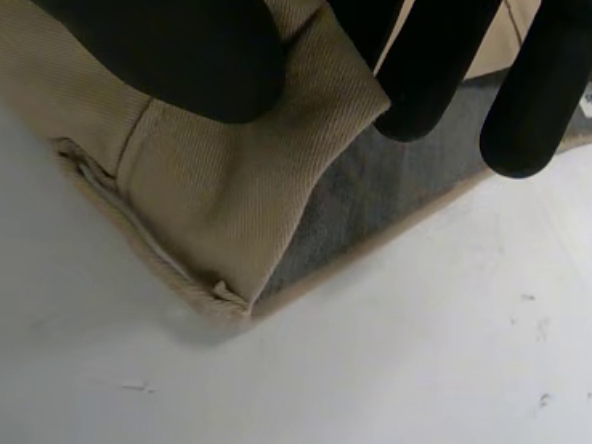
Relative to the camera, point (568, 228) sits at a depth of 9.7 in.
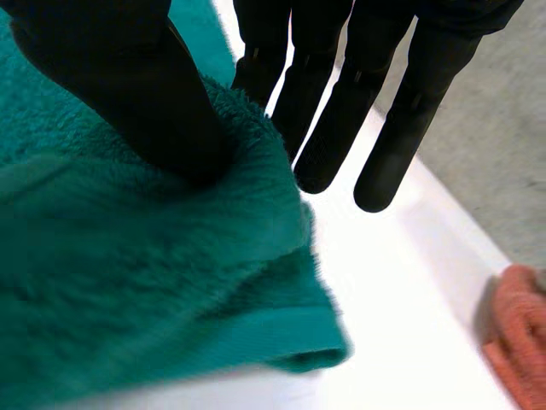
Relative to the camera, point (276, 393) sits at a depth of 5.3 in.
